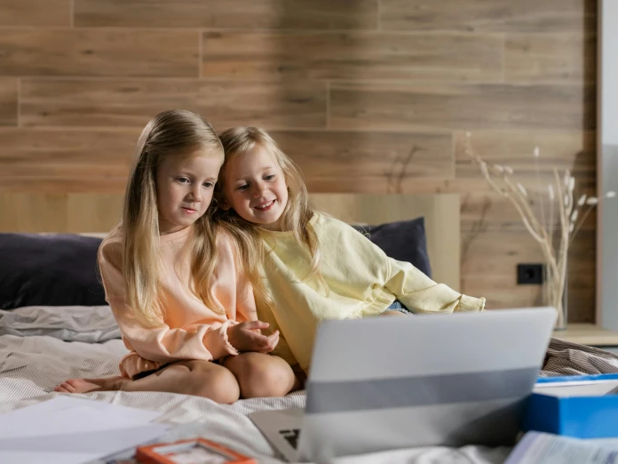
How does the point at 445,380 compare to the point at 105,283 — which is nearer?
the point at 445,380

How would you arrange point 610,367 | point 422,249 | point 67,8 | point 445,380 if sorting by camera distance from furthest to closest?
point 67,8, point 422,249, point 610,367, point 445,380

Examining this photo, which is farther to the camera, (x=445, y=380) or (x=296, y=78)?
(x=296, y=78)

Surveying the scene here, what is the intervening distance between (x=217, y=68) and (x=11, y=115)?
82 cm

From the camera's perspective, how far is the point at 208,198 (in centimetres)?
151

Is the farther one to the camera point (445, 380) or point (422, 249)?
point (422, 249)

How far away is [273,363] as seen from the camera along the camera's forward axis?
1.41m

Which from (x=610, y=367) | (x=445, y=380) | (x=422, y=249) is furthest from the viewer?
(x=422, y=249)

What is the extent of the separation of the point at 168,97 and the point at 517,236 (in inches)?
59.0

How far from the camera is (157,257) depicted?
1.48 m

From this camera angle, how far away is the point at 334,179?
2900 millimetres

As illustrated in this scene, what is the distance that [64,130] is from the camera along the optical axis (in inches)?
112

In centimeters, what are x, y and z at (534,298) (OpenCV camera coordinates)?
(91, 27, 296)

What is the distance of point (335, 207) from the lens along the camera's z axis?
9.20 feet

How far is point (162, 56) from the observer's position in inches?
113

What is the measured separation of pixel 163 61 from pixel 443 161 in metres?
1.18

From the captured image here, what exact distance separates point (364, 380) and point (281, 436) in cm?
17

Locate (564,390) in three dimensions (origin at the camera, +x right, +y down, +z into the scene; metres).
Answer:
(0.36, 0.22, 1.02)

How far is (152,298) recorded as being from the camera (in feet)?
4.77

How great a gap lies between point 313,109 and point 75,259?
1103 mm

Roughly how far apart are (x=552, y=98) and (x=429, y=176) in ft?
1.96

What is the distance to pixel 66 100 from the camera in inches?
112

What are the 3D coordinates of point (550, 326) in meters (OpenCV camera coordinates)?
(0.30, 0.12, 0.91)
